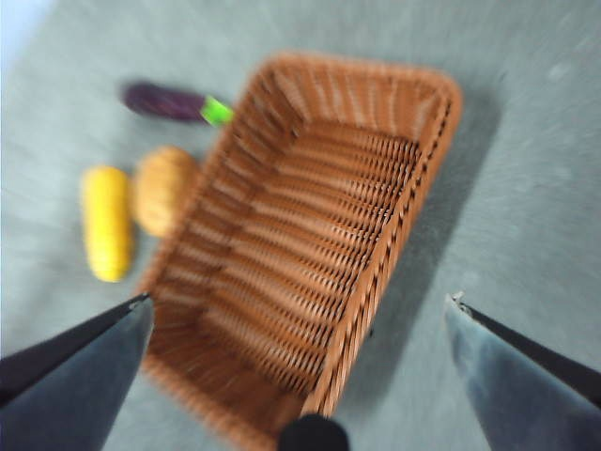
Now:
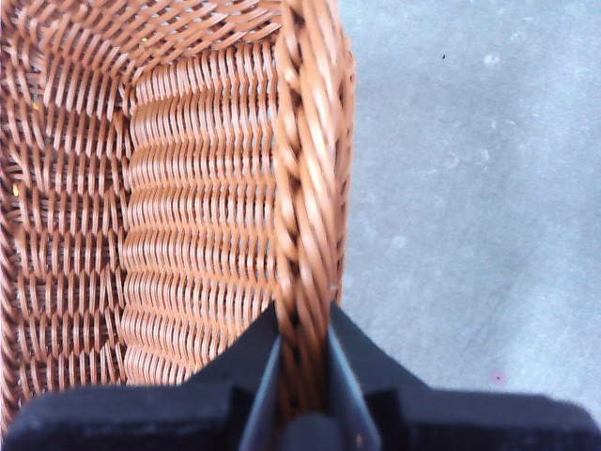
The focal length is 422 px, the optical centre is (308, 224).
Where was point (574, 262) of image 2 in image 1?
out of view
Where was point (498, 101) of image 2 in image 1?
[572, 113]
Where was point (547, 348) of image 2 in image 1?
out of view
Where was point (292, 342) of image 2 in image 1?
moved
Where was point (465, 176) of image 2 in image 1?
[541, 199]
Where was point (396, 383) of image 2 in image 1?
on the gripper
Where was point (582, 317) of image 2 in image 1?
out of view
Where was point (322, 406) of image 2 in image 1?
moved
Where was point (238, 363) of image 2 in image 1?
on the gripper
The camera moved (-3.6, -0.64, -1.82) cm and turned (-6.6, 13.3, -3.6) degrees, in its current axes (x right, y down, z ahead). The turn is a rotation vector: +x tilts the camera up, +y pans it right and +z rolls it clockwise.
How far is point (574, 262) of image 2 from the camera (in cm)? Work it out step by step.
Match in image 1: out of view, so can't triangulate
Estimated depth ≈ 33.0 cm
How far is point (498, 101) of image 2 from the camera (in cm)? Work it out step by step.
Match in image 1: (572, 113)
Lens distortion: small
With the camera's turn undone = (572, 113) rotated by (6.6, -13.3, 3.6) degrees = (464, 87)
Shift in x = 464 − 498 = -34 px
Pixels from centre = 464 − 308 = 156 px
Depth = (focal length × move right − pixels from centre × move ahead) ÷ shift = (422 × (-3.6) − 156 × (-1.82)) ÷ (-34) = (-1519.2 − (-283.92)) ÷ (-34) = -1235.28 ÷ (-34) = 36.3 cm
